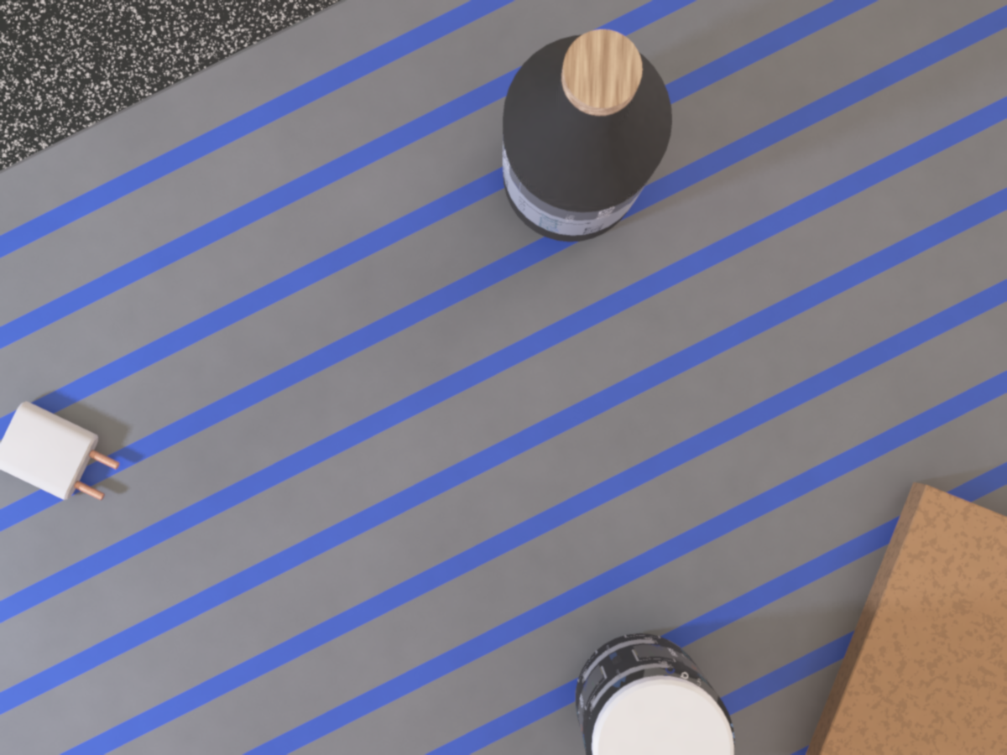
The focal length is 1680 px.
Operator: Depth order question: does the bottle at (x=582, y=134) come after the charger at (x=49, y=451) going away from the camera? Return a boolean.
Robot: False
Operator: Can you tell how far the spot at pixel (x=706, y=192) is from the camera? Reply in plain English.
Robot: The spot at pixel (x=706, y=192) appears at a camera distance of 37.0 inches.
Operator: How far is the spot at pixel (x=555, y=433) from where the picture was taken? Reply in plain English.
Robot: The spot at pixel (x=555, y=433) sits 36.9 inches from the camera.
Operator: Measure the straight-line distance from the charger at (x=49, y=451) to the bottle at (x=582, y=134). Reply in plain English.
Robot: The 3D distance between the charger at (x=49, y=451) and the bottle at (x=582, y=134) comes to 15.2 inches.
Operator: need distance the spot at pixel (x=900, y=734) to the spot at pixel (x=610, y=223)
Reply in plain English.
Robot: The distance separating the spot at pixel (x=900, y=734) and the spot at pixel (x=610, y=223) is roughly 12.4 inches.
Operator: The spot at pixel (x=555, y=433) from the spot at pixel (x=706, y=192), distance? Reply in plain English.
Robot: The actual distance between the spot at pixel (x=555, y=433) and the spot at pixel (x=706, y=192) is close to 6.2 inches.
